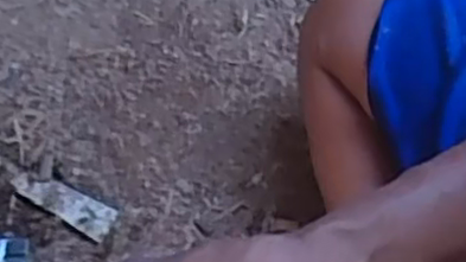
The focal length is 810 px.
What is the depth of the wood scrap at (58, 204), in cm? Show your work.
Edges: (11, 179), (111, 229)
Actual size: about 9.7 cm
Size in the image = sqrt((111 - 11)^2 + (229 - 179)^2) = 112 px
Depth = focal length * actual size / size in the image = 810 * 9.7 / 112 = 70.2 cm
